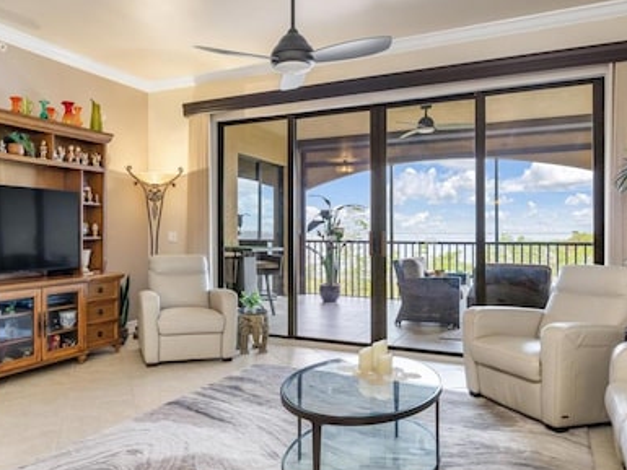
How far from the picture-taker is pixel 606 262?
424cm

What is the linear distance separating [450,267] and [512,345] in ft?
5.40

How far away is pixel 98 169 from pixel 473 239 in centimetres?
356

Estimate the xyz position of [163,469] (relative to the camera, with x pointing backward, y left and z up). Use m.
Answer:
(-2.45, 0.72, -1.12)

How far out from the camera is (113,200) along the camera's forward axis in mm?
5464

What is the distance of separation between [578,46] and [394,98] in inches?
58.6

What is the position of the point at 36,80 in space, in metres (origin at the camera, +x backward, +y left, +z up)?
(-4.60, 2.54, 1.42)

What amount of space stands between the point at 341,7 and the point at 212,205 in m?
2.53

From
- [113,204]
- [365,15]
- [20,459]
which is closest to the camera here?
[20,459]

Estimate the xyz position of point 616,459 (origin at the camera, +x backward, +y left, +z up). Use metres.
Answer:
(-2.71, -1.47, -1.10)

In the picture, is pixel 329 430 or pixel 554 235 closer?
pixel 329 430

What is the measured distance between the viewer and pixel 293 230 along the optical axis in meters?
5.53

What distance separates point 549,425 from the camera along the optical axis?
3.09 m

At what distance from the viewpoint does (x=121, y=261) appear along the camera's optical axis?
5.57m

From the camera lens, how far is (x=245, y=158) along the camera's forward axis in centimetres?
580

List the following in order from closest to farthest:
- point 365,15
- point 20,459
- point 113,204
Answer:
1. point 20,459
2. point 365,15
3. point 113,204

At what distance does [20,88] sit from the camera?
4437mm

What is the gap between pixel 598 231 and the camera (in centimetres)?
445

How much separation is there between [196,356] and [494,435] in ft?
8.12

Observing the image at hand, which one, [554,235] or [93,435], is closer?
[93,435]

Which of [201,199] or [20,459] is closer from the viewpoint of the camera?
[20,459]

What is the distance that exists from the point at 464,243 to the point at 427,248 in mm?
335

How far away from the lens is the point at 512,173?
4729mm
